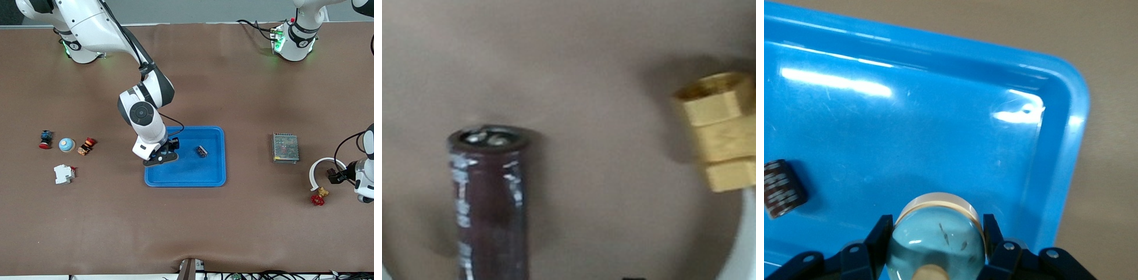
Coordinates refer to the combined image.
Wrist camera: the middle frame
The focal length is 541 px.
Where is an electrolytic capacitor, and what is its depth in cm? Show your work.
Location: (488, 215)
Edges: (456, 216), (527, 216)
Apparent size = 527 − 456 = 71 px
True size ≈ 2.5 cm
Distance from the camera = focal length × true size / apparent size = 541 × 2.5 / 71 = 19.0 cm
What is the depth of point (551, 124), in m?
0.201
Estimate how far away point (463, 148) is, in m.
0.182
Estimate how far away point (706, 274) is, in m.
0.210
